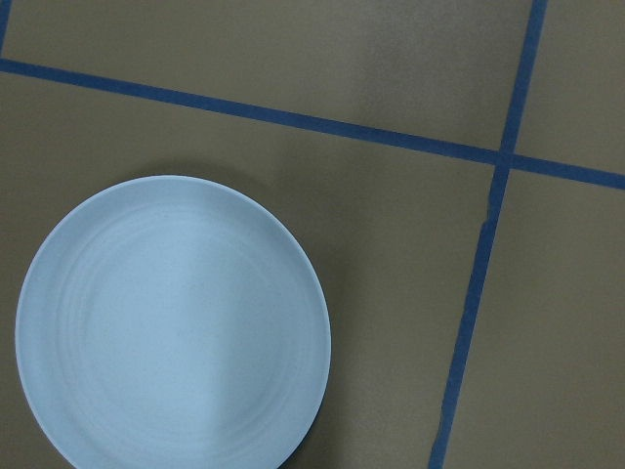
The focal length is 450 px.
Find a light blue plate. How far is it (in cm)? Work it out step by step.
Position in the image: (172, 329)
Edges: (17, 322), (328, 322)
Size in pixels = 328 - 17 = 311 px
Real size ~ 22.4 cm
Depth = focal length * real size / size in pixels = 450 * 22.4 / 311 = 32.4 cm
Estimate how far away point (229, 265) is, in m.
0.328
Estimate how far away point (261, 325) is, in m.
0.325
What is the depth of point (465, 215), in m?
0.316
